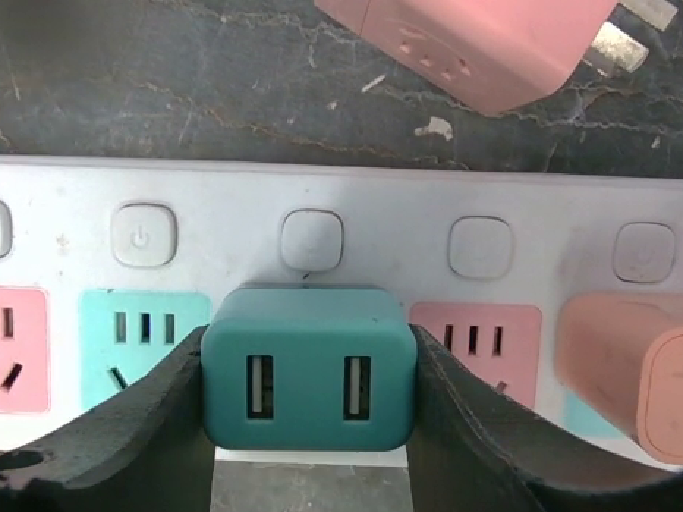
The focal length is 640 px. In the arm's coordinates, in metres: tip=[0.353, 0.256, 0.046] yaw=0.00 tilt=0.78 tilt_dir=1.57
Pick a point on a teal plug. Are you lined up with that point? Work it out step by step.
Teal plug: at (308, 389)
Where the gripper would land, going straight down: (313, 339)
Offset right in the picture: about 0.000 m
Offset up in the picture: about -0.002 m
Picture right, in the arm's axes = (cos(yaw), sin(yaw)) = (cos(0.00), sin(0.00)) = (1.000, 0.000)
Picture up, in the arm's axes = (-sin(yaw), cos(yaw)) = (0.000, 1.000)
Move = offset right * picture right + offset up * picture up = 0.000 * (1.000, 0.000) + (-0.002) * (0.000, 1.000) = (0.000, -0.002) m
Goal = tip + move = (0.353, 0.256) + (0.000, -0.002) = (0.353, 0.254) m
Length of the move = sqrt(0.000^2 + (-0.002)^2) = 0.002 m
Lined up (within 0.02 m)? 0.002 < 0.02, so yes
